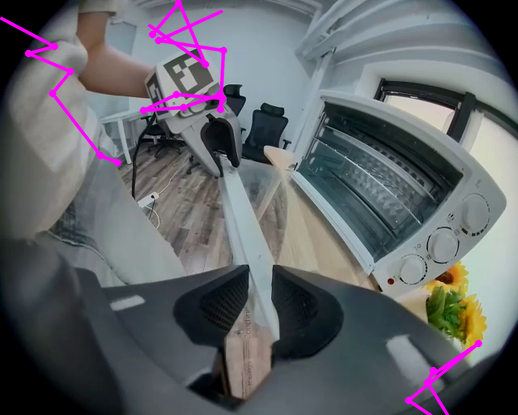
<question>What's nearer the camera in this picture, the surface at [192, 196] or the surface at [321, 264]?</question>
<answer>The surface at [321, 264].</answer>
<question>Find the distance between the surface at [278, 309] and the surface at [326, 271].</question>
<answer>13.4 cm.</answer>
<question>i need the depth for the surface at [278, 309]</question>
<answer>8.9 cm.</answer>
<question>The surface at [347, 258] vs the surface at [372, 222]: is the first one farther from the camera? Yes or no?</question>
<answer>No.</answer>
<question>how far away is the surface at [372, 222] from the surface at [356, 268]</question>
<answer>21.4 cm.</answer>
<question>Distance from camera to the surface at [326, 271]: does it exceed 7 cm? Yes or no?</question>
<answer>Yes.</answer>
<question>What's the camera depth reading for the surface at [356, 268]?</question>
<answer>19.6 cm.</answer>
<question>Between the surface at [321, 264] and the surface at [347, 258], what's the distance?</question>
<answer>7.9 cm.</answer>
